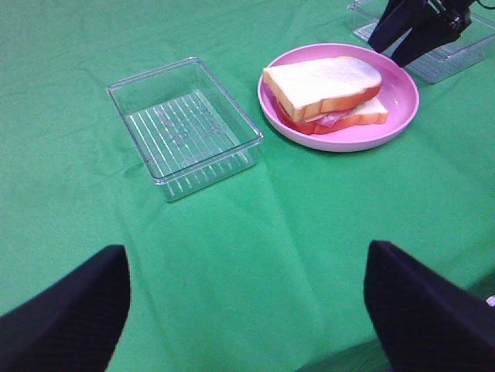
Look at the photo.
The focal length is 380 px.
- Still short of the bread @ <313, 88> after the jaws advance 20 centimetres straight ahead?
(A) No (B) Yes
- B
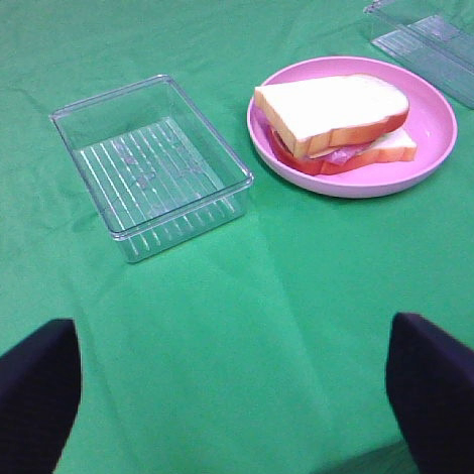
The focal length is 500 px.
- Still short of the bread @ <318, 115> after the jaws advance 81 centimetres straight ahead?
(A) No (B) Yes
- A
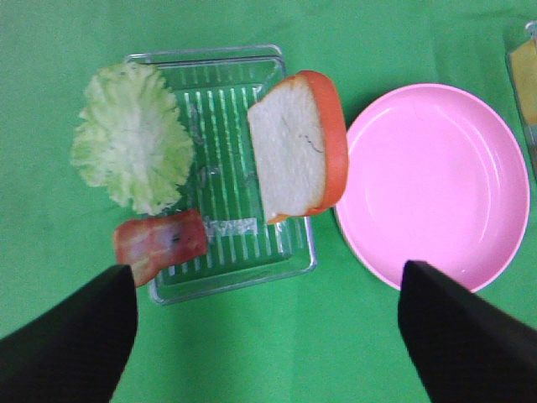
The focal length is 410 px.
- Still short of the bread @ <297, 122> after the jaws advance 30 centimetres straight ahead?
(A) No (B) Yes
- A
